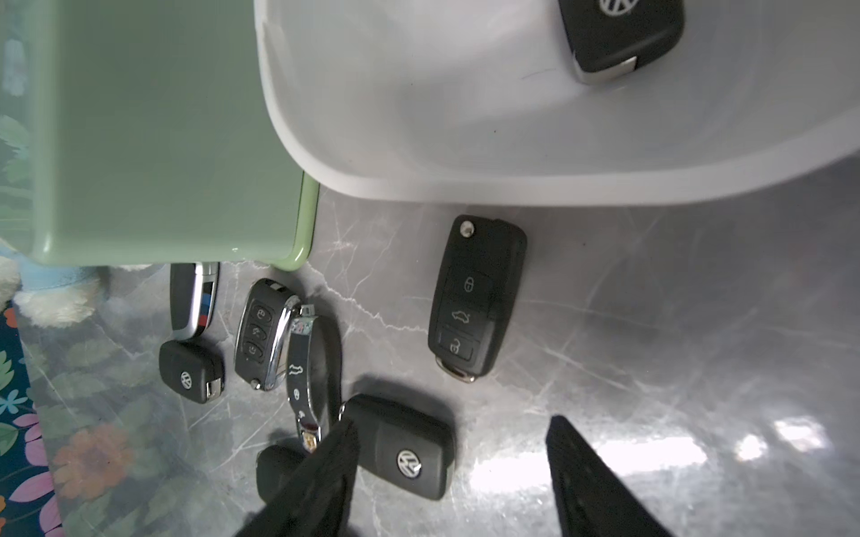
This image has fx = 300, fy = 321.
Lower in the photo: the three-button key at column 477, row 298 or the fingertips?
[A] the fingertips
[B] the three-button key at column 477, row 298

A

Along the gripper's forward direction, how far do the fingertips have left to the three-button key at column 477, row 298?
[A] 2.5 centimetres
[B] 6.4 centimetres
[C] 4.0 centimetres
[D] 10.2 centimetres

C

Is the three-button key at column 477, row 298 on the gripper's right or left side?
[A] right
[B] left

A

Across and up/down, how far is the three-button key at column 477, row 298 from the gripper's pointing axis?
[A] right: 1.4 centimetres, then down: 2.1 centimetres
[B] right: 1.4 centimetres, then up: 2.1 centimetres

B

